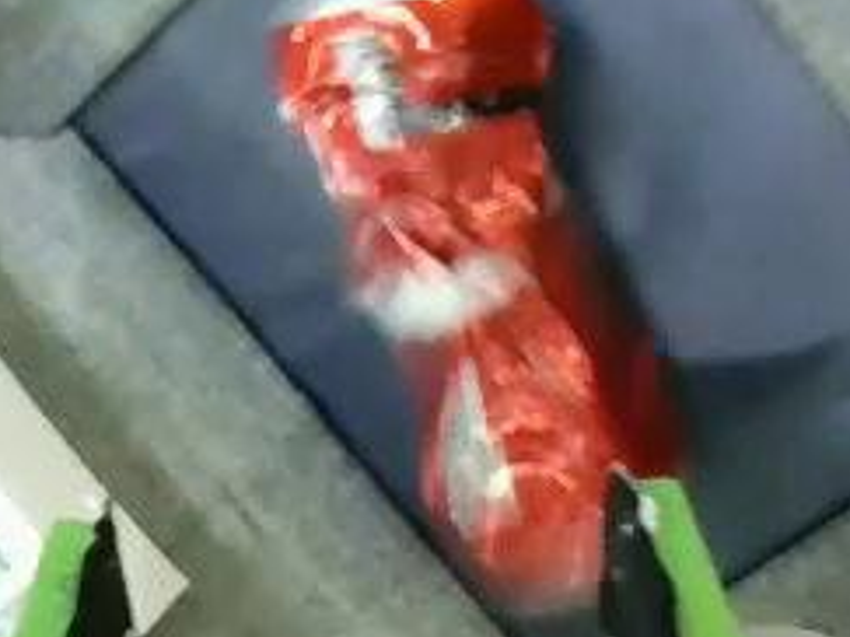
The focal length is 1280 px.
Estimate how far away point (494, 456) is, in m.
0.297
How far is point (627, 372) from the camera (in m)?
0.308
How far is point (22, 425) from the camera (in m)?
0.299
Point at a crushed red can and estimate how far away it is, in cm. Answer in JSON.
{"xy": [414, 68], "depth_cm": 28.2}
